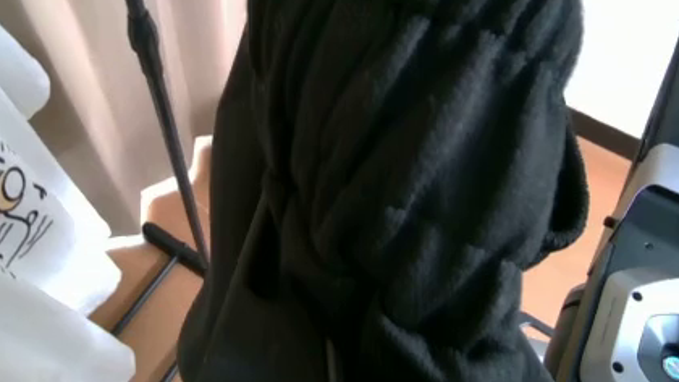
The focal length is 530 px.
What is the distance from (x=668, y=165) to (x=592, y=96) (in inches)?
44.72

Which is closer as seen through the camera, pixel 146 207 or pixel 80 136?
pixel 80 136

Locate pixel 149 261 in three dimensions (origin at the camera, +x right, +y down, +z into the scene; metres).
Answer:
(-0.464, 0.170, 1.269)

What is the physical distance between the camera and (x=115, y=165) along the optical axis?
104.5cm

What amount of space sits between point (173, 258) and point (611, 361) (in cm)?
106.7

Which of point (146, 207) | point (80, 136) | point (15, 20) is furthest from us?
point (146, 207)

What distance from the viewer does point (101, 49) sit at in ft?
2.740

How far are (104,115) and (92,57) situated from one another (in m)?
0.131

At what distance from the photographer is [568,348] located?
436mm

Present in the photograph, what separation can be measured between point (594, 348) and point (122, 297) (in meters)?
1.067

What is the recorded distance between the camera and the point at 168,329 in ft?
3.908

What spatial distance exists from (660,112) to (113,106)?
84.0 cm

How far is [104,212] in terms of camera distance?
1.098m

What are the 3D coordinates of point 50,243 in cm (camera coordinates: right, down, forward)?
(-38.9, 7.1, 68.9)

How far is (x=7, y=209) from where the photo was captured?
582 mm

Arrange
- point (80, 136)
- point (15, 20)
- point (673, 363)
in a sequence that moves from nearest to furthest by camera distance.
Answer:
point (673, 363), point (15, 20), point (80, 136)

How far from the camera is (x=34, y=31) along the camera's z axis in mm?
673

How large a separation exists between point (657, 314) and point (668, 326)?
0.011 m

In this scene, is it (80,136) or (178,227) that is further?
(178,227)

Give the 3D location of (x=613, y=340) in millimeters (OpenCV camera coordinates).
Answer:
(206, 112, 418)

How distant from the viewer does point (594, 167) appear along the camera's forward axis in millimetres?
1567

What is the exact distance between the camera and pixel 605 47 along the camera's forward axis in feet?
4.510
